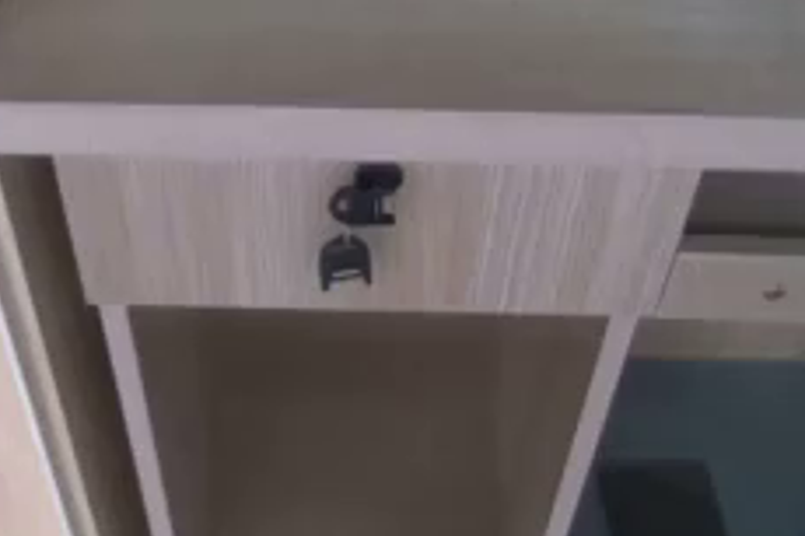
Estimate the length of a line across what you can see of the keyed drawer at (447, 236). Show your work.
Physical size ≈ 29.3 cm
Edge pixels: (70, 230), (675, 241)
Apparent size = √((675 - 70)² + (241 - 230)²) = 605 px
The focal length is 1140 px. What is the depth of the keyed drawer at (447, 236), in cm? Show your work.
Depth = focal length · physical size / apparent size = 1140 · 29.3 / 605 = 55.2 cm
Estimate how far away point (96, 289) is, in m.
0.588
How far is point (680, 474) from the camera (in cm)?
117.4
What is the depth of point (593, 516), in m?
1.152
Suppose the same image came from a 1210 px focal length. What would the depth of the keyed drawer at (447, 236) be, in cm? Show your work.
Depth = focal length · physical size / apparent size = 1210 · 29.3 / 605 = 58.6 cm
